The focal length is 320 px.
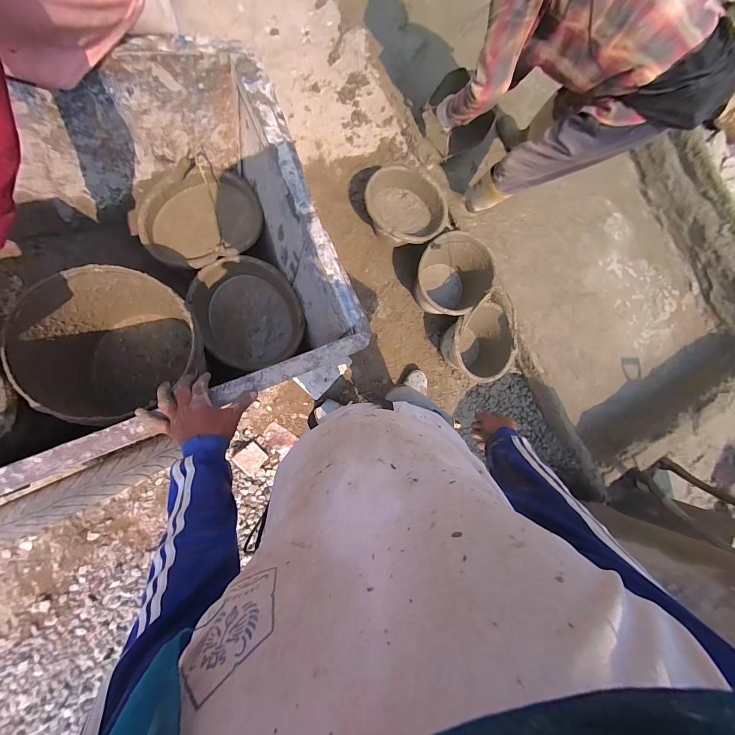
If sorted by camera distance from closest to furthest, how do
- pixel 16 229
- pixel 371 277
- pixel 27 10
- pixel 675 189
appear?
pixel 27 10
pixel 16 229
pixel 371 277
pixel 675 189

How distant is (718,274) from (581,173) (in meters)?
0.83

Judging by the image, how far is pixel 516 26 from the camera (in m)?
0.79

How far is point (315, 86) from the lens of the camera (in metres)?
1.30

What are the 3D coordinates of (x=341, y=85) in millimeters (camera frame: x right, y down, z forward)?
(-103, -1144, 1295)

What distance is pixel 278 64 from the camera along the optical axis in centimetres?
126.6

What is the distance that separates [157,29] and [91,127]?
241 mm

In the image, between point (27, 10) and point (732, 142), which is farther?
point (732, 142)

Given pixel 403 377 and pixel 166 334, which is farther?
pixel 403 377

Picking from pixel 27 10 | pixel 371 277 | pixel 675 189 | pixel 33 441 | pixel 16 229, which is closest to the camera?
pixel 27 10

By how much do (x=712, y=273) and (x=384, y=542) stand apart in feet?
7.37

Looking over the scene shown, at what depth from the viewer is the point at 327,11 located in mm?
1230

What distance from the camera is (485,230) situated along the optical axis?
1546 mm

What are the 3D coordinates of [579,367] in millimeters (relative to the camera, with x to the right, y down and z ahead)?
(1093, 1, 1647)

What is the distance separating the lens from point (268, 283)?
916 millimetres

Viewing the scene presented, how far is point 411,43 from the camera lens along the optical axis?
1.46 metres

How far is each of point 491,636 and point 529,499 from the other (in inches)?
12.62

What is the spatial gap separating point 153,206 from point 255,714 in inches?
41.25

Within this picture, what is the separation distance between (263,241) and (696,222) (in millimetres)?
1987

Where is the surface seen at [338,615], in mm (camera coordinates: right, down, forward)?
(-16, 135, 174)

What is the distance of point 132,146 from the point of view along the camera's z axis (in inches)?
29.11

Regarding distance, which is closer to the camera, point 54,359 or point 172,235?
point 54,359

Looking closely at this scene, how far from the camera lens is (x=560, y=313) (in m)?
1.62
